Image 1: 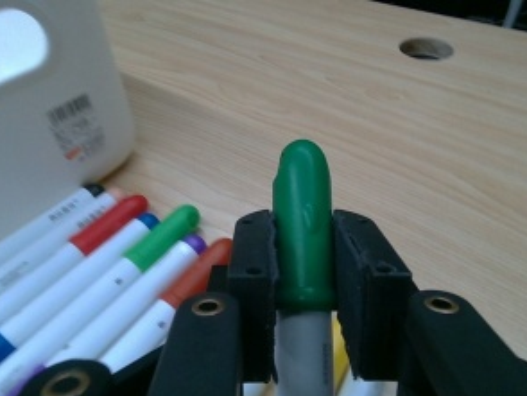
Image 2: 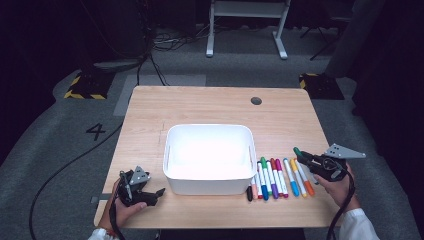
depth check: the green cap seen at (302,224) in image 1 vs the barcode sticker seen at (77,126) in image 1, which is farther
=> The barcode sticker
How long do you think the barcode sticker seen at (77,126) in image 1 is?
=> 3.5 cm
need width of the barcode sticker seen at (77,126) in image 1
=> 2.4 cm
